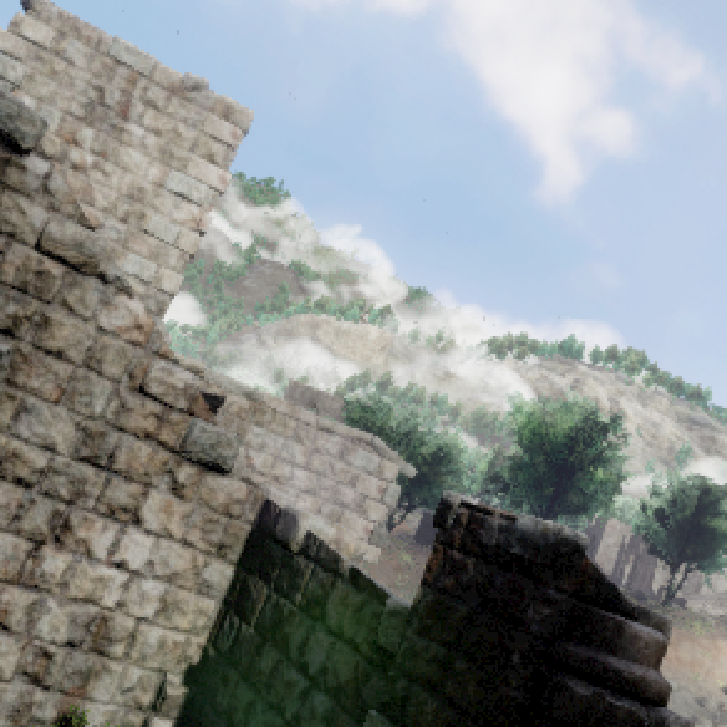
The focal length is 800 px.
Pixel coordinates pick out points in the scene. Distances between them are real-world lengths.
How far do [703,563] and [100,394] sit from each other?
56.1 m

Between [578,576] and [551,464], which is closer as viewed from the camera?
[578,576]

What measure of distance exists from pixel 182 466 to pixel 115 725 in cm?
290

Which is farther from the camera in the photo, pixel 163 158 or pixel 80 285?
pixel 163 158

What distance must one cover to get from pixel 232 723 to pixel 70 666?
1.93 meters

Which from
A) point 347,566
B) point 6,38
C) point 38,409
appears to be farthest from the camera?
point 6,38

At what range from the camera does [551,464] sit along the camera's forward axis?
51.5 metres

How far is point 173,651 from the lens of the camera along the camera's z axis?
9.37 metres

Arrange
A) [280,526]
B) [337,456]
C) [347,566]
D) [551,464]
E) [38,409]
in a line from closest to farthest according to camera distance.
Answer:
[347,566] → [38,409] → [280,526] → [337,456] → [551,464]

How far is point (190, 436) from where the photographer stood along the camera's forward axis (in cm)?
932

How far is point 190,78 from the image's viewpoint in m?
13.9

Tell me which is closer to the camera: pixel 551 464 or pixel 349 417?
pixel 551 464

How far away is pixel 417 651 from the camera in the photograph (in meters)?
6.08

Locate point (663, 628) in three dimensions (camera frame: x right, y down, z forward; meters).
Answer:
(2.14, 1.91, 5.92)

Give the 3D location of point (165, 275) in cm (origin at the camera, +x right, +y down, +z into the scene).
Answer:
(-349, -155, 1369)

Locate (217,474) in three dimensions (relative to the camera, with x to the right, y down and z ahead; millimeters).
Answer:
(-1791, 1331, 9602)

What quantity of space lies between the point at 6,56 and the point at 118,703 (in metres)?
10.2

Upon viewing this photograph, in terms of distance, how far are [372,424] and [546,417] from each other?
42.4 feet

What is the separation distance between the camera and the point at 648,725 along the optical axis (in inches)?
202

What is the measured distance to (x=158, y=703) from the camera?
917cm

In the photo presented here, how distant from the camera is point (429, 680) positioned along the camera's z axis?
19.2 feet

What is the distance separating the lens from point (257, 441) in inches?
609

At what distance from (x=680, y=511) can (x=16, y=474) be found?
177 feet
